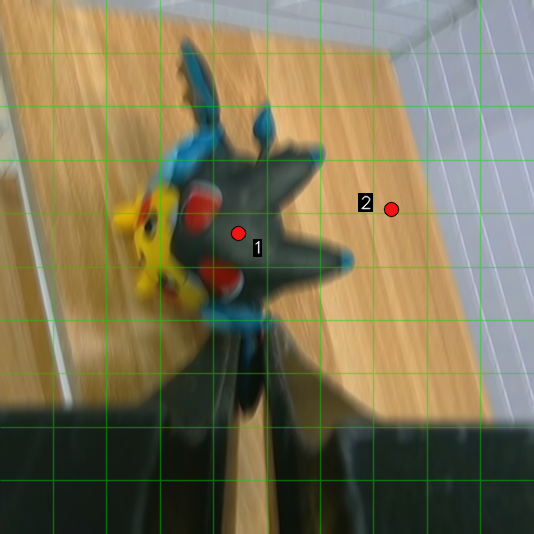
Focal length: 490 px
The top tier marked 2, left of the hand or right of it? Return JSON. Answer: {"value": "right"}
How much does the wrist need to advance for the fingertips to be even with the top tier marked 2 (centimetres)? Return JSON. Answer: {"value_cm": 7.5}
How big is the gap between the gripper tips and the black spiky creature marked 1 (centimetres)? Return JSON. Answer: {"value_cm": 5.1}
